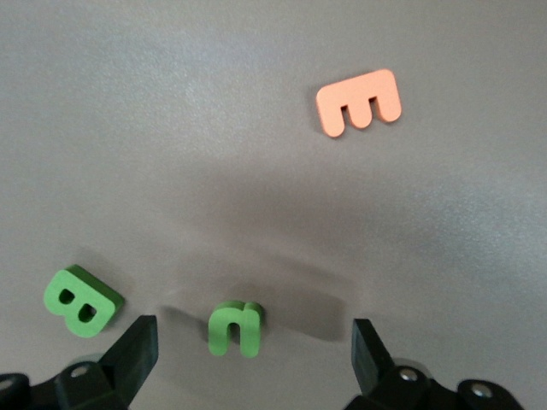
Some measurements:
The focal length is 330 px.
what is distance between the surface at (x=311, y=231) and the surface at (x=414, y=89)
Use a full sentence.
Measured point to point, the surface at (x=311, y=231) and the surface at (x=414, y=89) are 7.5 centimeters apart.
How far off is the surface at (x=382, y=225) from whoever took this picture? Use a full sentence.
The range from the camera to the surface at (x=382, y=225) is 14.8 centimeters.
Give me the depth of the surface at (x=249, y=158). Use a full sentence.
The picture puts the surface at (x=249, y=158) at a depth of 14.5 centimeters.
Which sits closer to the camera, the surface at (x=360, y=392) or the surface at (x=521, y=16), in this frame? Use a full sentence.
Between the surface at (x=360, y=392) and the surface at (x=521, y=16), the one closer to the camera is the surface at (x=521, y=16).
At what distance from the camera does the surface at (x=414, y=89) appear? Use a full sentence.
The distance from the camera to the surface at (x=414, y=89) is 13.9 centimeters.
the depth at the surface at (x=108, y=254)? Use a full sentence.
Looking through the camera, the surface at (x=108, y=254) is about 15.4 centimeters away.
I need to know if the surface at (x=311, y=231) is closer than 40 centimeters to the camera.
yes
